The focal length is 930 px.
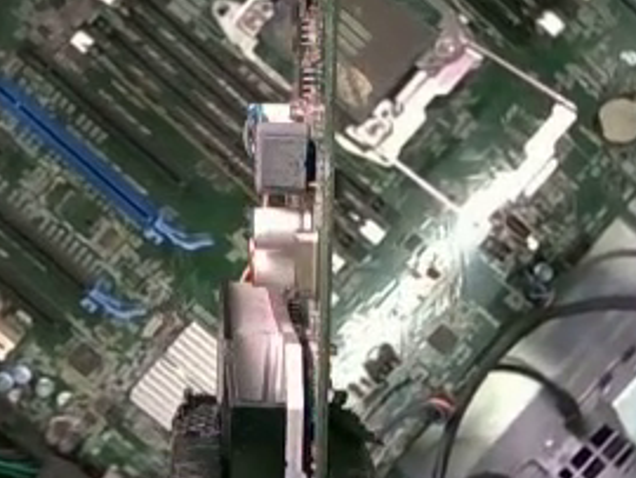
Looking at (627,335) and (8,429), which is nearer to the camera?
(8,429)

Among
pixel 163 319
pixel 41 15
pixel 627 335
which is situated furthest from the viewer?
pixel 627 335

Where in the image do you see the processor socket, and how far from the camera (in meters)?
(448, 78), 0.395 meters

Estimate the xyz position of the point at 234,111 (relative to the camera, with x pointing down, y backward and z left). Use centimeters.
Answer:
(-5.5, -39.5, 3.6)

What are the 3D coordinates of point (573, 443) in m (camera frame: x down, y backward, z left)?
(0.093, -0.450, -0.116)

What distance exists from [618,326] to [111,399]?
23.0 centimetres

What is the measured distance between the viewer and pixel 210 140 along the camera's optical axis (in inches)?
15.58

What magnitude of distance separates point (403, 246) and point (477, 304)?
0.043m

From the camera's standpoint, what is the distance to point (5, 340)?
0.385 meters

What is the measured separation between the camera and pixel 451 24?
15.72 inches

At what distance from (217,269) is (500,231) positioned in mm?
123

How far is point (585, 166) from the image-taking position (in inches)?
16.51

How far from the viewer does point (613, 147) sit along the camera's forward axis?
41.9 cm

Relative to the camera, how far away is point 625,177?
424 mm

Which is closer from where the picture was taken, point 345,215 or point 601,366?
point 345,215

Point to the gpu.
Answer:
[283,213]

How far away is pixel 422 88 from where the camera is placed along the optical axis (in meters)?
0.396

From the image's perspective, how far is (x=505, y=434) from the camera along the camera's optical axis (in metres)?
0.451
